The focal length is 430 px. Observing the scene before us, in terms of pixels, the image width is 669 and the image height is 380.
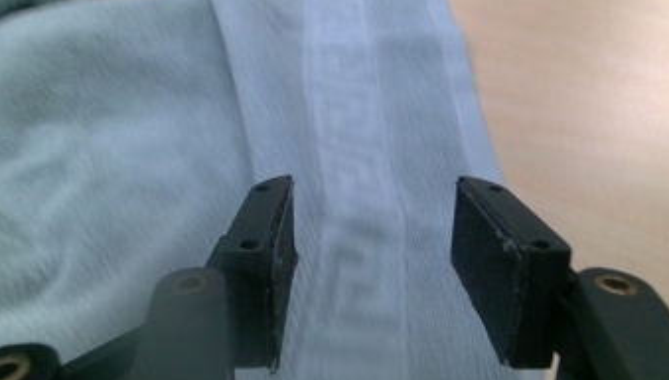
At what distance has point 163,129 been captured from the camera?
0.222 metres

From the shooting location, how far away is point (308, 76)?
0.230 meters

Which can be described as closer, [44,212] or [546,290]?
[546,290]

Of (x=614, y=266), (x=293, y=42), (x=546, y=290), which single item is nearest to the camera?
(x=546, y=290)

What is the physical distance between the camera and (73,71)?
9.26 inches

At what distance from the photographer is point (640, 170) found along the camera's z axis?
197mm

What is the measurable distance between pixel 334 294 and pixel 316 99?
0.328 ft

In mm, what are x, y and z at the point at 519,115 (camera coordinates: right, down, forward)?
(97, -39, 222)

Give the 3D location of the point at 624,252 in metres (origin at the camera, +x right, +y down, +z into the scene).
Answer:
(0.121, 0.026, 0.177)

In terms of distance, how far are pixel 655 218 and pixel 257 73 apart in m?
0.196

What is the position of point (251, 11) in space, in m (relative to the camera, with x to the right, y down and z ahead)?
(-0.048, -0.103, 0.246)

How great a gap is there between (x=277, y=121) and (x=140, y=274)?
0.091 meters

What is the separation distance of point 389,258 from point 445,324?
0.033m

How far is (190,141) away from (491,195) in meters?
0.166

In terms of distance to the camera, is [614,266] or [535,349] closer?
[535,349]

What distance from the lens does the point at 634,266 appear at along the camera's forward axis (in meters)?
0.173

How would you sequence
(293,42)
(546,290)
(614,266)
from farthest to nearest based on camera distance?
(293,42) > (614,266) > (546,290)

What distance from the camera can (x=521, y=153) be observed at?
20.9 cm

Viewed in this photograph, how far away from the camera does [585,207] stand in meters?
0.190

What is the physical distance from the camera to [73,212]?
0.199m

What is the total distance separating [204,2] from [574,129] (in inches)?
8.50

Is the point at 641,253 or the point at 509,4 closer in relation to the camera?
the point at 641,253

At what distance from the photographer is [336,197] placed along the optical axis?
19.5cm
